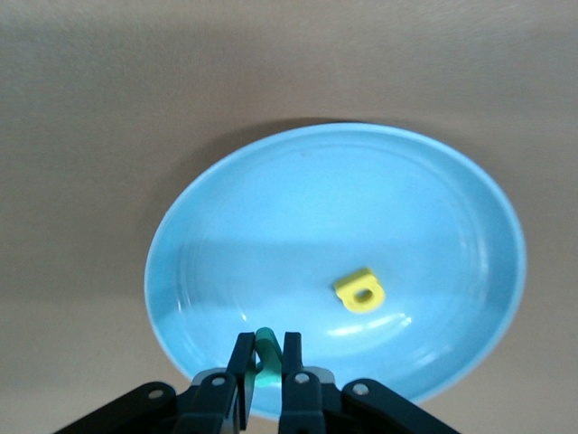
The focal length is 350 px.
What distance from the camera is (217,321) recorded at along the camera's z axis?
8.25 inches

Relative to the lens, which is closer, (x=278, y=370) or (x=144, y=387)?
(x=144, y=387)

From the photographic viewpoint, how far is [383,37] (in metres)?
0.148

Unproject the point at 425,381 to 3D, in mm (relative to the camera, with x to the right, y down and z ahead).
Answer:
(87, 104, 225)

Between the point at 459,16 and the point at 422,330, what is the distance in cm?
17.1

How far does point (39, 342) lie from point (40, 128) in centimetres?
14.7

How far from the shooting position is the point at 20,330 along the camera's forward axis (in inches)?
8.72

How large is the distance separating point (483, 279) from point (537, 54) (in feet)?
0.373

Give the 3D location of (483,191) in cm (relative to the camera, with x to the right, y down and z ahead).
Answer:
(9.3, -1.4, 16.9)

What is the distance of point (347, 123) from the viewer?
153mm

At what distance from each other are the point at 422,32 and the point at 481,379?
0.802ft

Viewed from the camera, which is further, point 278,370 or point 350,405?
point 278,370

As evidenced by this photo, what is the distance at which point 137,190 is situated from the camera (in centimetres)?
17.8

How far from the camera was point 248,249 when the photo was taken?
191 mm

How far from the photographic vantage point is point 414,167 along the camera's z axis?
0.170 meters

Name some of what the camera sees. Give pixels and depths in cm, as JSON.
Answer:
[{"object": "blue plate", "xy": [272, 234], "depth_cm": 18.8}, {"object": "small teal letter", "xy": [265, 355], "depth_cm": 15.1}]

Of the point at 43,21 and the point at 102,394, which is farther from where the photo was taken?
the point at 102,394

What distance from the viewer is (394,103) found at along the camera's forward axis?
0.161 meters
